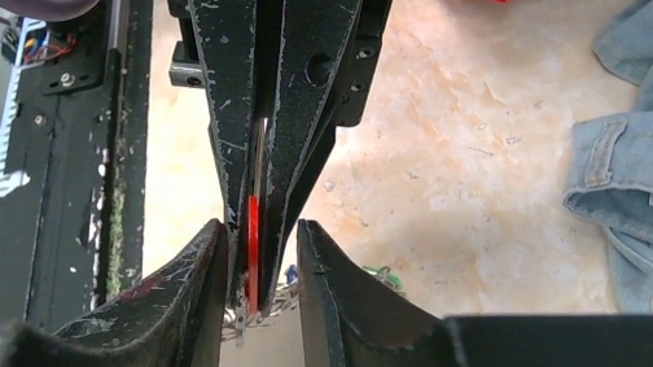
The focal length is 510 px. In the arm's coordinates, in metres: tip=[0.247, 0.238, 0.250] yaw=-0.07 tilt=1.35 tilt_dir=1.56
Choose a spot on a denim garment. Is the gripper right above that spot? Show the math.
Denim garment: at (632, 156)
Where the gripper would land: (269, 237)
Gap right in the image ≈ 0.182 m
Gap up in the image ≈ 0.088 m
Image right, in the arm's axes = (cos(yaw), sin(yaw)) = (cos(-0.07), sin(-0.07)) = (0.998, -0.070)
Image up, in the arm's axes = (-sin(yaw), cos(yaw)) = (0.070, 0.998)
Move = gap right * image right + gap up * image up = 0.182 * (0.998, -0.070) + 0.088 * (0.070, 0.998) = (0.188, 0.075) m
New position = tip + move = (0.247, 0.238) + (0.188, 0.075) = (0.435, 0.313) m
Length of the move = sqrt(0.188^2 + 0.075^2) = 0.202 m
Lined up (within 0.02 m)? 0.202 >= 0.02, so no
